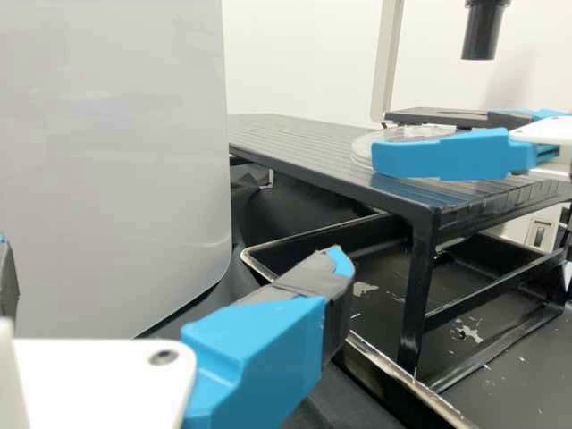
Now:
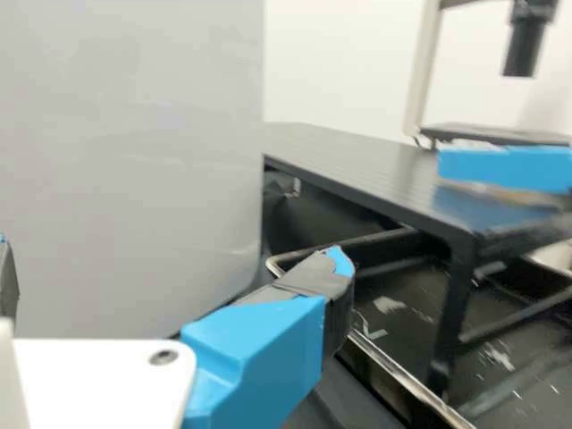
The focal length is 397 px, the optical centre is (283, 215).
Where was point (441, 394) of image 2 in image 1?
[413, 370]
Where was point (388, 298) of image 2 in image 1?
[361, 282]
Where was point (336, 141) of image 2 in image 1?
[305, 130]
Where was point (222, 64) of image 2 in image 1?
[180, 55]
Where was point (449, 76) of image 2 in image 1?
[414, 62]
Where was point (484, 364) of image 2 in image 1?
[455, 339]
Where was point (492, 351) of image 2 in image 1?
[463, 327]
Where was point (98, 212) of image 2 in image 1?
[59, 211]
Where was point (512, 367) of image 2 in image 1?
[481, 340]
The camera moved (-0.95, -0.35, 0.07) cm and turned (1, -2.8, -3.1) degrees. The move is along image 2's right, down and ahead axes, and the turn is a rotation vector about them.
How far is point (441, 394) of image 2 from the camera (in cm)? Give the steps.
Same point in image 1: (413, 370)
Lens distortion: small
Corrected for the turn = (413, 370) rotated by (-1, 2.8, 3.1) degrees = (427, 388)
Disparity in x = 427 - 441 = -14 px
Pixels from centre = 427 - 283 = 144 px
Depth = (focal length * move right - pixels from centre * move ahead) / disparity = (397 * (-0.95) - 144 * 0.07) / (-14) = (-377.15 - 10.08) / (-14) = -387.23 / (-14) = 27.7 cm
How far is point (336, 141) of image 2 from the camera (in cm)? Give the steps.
Same point in image 1: (305, 130)
Lens distortion: small
Corrected for the turn = (305, 130) rotated by (-1, 2.8, 3.1) degrees = (329, 139)
Disparity in x = 329 - 336 = -7 px, too small to triangulate
Depth: about 55.5 cm
